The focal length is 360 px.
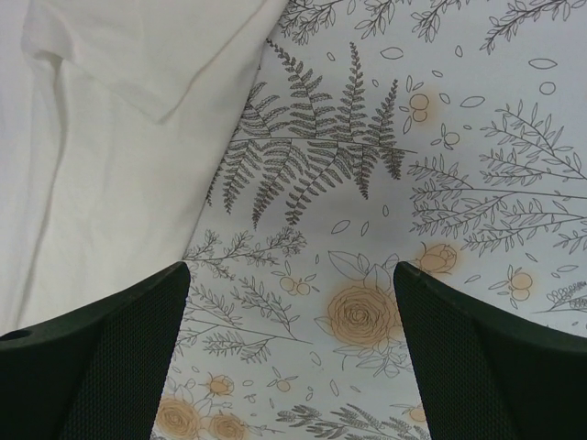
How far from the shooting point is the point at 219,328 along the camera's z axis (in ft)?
0.792

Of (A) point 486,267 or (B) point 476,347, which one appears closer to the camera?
(B) point 476,347

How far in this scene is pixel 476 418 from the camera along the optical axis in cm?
8.2

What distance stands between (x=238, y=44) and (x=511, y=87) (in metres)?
0.136

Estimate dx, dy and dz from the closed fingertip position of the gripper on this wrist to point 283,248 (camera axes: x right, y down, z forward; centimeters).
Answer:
(-0.5, -0.4, 6.5)

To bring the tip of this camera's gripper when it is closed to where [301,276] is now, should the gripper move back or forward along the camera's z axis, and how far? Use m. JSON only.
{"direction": "forward", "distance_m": 0.068}

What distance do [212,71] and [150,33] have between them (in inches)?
1.59

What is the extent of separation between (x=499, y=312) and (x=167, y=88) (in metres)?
0.193

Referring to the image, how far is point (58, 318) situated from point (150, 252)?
15.7 centimetres

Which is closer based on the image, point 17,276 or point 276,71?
point 276,71

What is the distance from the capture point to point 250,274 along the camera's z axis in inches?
8.83

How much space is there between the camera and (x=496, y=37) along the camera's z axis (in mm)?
162

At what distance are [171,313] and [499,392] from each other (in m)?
0.102

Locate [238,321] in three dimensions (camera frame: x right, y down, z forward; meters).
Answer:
(-0.036, 0.064, 0.236)

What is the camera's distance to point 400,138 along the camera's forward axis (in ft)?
0.601

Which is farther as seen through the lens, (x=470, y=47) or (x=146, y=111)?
(x=146, y=111)

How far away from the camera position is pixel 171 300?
0.421ft

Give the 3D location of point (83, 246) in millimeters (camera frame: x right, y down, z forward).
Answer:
(-145, 15, 247)

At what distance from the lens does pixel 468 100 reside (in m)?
0.172

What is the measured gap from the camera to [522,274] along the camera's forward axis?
7.45 inches

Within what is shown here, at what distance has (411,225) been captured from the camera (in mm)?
195

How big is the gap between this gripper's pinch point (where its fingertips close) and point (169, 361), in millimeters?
57

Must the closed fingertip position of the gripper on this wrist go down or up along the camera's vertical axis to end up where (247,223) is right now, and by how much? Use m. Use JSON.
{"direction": "up", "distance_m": 0.020}

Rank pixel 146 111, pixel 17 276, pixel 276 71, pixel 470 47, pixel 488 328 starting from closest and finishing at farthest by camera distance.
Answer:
pixel 488 328 → pixel 470 47 → pixel 276 71 → pixel 146 111 → pixel 17 276

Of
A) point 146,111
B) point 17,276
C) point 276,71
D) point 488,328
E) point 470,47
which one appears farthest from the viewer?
point 17,276

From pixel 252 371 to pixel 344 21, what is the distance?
21.8 cm

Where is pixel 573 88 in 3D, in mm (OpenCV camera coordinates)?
(127, -61, 161)
